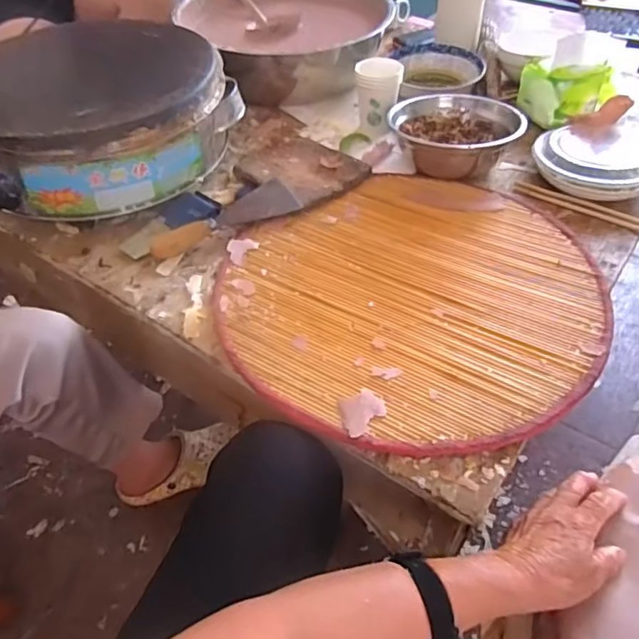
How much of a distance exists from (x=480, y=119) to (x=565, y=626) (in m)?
0.684

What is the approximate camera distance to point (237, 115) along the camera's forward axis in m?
0.792

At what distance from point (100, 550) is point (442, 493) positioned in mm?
666

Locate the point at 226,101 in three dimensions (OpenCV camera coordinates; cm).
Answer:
(-12.9, -30.1, 77.3)

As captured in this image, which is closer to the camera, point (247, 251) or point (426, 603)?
point (426, 603)

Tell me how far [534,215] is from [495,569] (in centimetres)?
46.5

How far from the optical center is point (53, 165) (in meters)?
0.660

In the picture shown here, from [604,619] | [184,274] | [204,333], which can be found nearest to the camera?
[604,619]

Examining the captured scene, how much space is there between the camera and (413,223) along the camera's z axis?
2.347 feet

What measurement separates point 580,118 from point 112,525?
97.7 cm

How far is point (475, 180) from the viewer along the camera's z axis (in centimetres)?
78.5

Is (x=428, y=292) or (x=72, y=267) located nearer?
(x=428, y=292)

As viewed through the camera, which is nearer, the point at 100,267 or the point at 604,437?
the point at 100,267

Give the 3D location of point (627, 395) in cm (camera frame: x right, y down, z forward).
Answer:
(59.4, 14.7, 107.9)

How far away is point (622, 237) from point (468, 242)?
0.652ft

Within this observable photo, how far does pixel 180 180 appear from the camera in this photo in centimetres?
74.5

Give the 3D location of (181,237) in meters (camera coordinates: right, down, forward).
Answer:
(-0.172, -0.102, 0.698)

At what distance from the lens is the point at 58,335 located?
62.3 cm

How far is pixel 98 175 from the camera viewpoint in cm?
68.3

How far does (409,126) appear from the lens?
83.5 cm

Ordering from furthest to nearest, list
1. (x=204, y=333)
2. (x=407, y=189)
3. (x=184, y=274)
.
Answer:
(x=407, y=189)
(x=184, y=274)
(x=204, y=333)

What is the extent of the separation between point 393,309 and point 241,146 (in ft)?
1.373

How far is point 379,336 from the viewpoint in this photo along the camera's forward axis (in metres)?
0.595
